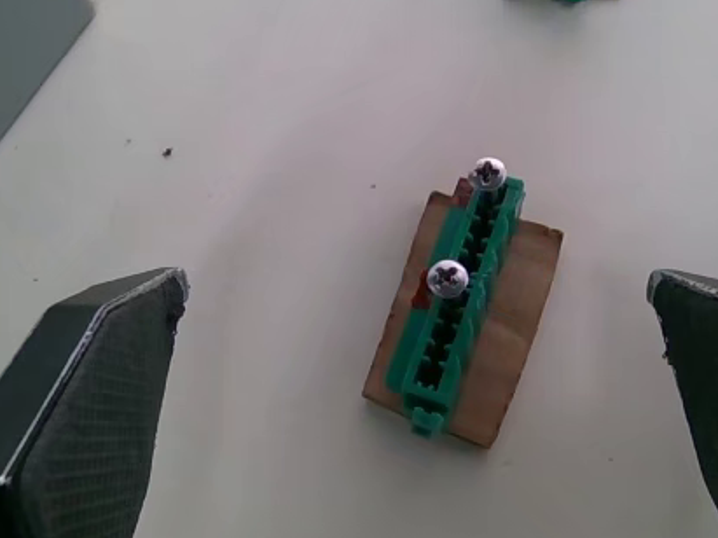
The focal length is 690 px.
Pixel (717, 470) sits 0.083m from the camera.
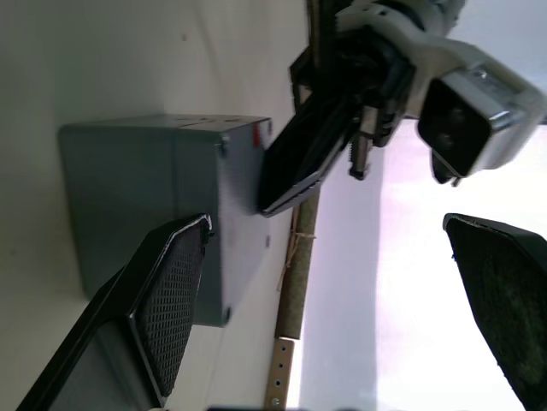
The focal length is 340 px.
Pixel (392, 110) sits 0.158m from the camera.
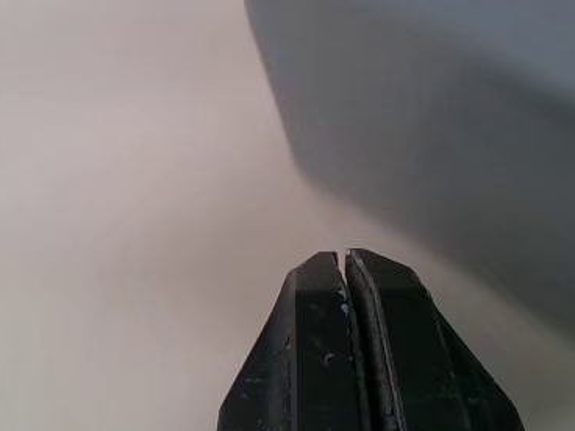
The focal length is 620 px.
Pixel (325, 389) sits 0.062m from the camera.
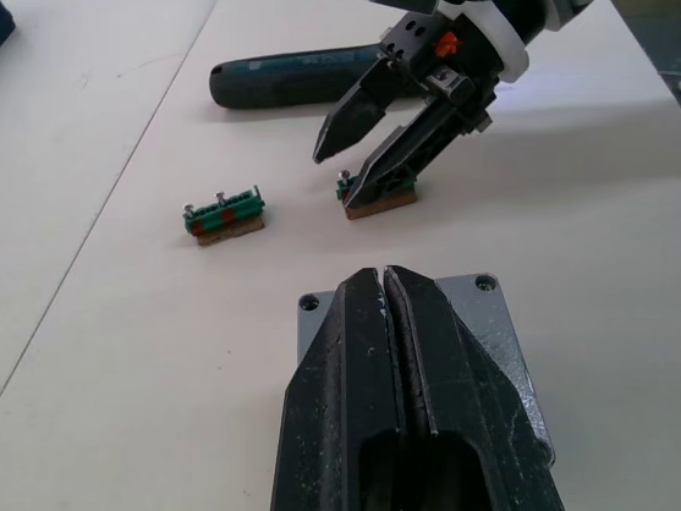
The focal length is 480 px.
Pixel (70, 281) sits 0.294m from the camera.
